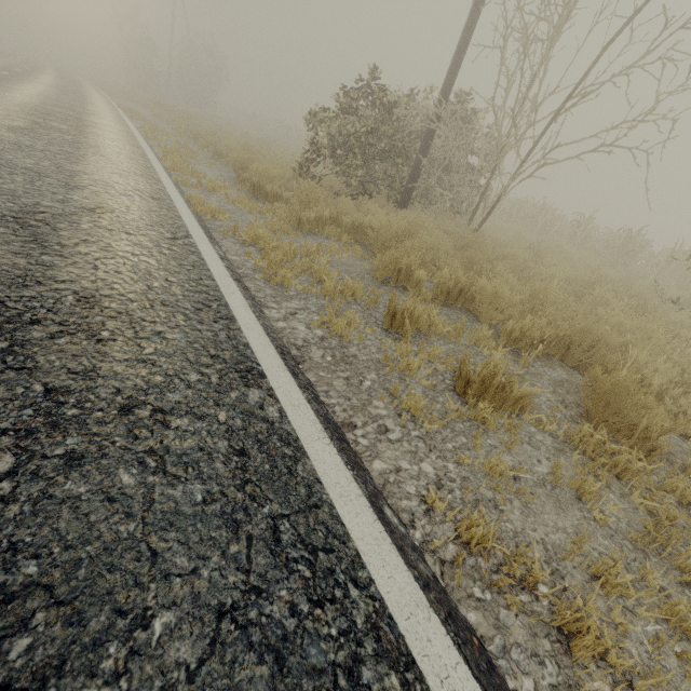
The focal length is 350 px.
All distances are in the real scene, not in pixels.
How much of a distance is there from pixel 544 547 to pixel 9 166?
20.0 feet

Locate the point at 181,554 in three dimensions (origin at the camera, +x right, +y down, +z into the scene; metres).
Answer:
(-0.54, 0.68, 1.13)

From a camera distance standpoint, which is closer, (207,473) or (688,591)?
(207,473)

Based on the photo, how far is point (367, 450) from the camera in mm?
1954

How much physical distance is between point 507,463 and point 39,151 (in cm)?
691

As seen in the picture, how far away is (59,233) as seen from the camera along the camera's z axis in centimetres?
285

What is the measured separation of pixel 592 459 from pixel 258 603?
2.54 metres

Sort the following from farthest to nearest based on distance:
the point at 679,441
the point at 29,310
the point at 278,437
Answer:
the point at 679,441
the point at 29,310
the point at 278,437

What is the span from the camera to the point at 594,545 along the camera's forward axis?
187 cm

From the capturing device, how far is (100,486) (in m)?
1.23

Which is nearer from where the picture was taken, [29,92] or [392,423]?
[392,423]

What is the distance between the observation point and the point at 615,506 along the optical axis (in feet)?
6.84

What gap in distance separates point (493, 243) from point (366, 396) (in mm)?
10639

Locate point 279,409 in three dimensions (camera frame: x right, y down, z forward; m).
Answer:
(-0.36, 0.35, 1.88)

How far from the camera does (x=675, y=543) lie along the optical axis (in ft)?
6.70

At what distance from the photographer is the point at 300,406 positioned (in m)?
1.96

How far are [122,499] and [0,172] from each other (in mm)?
4477

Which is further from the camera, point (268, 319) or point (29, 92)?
point (29, 92)

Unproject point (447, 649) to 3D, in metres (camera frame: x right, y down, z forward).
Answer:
(0.34, 1.01, 1.14)

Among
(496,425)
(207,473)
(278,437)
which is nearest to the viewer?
(207,473)

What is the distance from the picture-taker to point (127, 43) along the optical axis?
34.1m

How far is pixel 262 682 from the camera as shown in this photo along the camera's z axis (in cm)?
93
